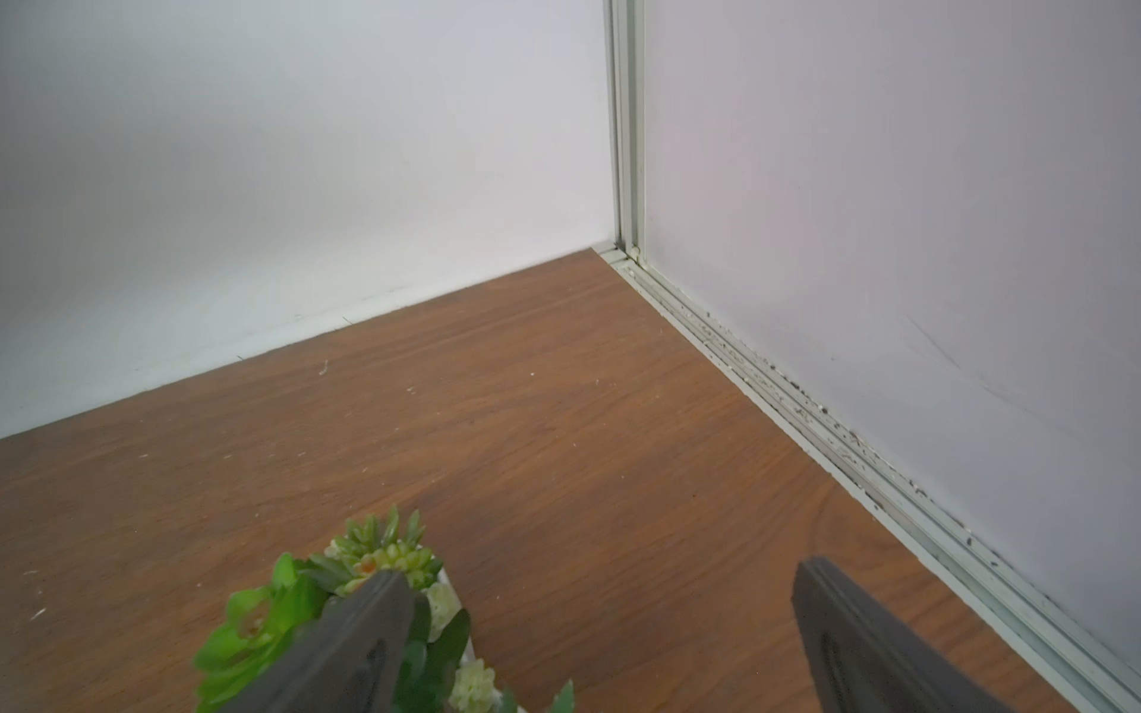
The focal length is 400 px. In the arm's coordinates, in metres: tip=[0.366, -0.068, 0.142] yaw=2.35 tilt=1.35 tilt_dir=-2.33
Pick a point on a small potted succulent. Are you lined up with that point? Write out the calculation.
Small potted succulent: at (446, 681)
Where the gripper would land if lowered straight down: below the image
Offset right in the image: about -0.058 m
Offset up in the image: about -0.002 m
Image right, in the arm's axes = (cos(yaw), sin(yaw)) = (cos(2.35), sin(2.35)) = (-0.703, 0.711)
Image up, in the arm's axes = (-sin(yaw), cos(yaw)) = (-0.711, -0.703)
Move = offset right * image right + offset up * image up = -0.058 * (-0.703, 0.711) + (-0.002) * (-0.711, -0.703) = (0.042, -0.040) m
New position = tip + move = (0.366, -0.068) + (0.042, -0.040) = (0.408, -0.108) m
Distance to move = sqrt(0.042^2 + (-0.040)^2) = 0.058 m
Lined up (within 0.02 m)? 0.058 >= 0.02, so no
